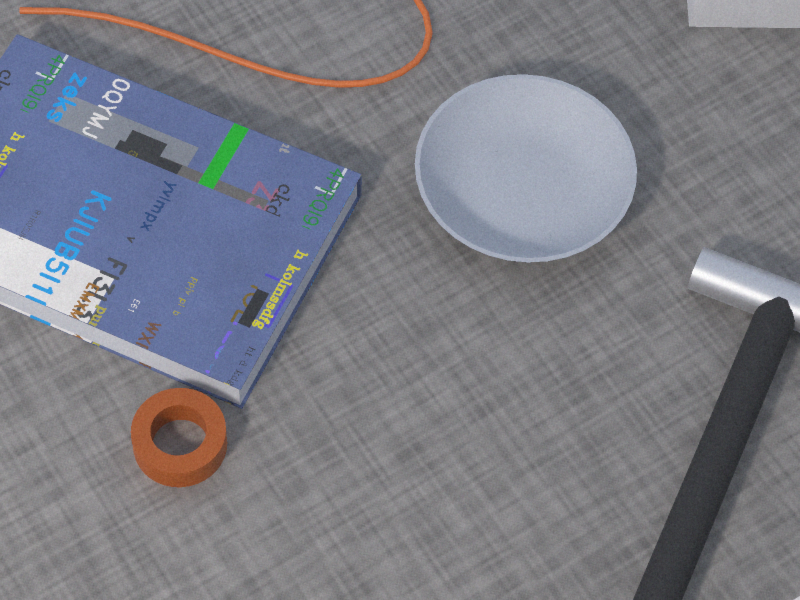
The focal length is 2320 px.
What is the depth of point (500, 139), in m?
1.445
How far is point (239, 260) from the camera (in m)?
1.373
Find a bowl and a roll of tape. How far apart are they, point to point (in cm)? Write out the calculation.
Bowl: pixel (525, 168), depth ≈ 143.5 cm
Roll of tape: pixel (168, 412), depth ≈ 133.8 cm
Gap in the image plane ≈ 25.7 cm
Depth gap = 143.5 − 133.8 = 9.7 cm
Total distance = √(gap in the image plane² + depth gap²) = √(25.7² + 9.7²) = 27.5 cm
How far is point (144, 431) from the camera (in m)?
1.324
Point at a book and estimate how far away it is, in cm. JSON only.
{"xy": [156, 221], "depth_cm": 138.5}
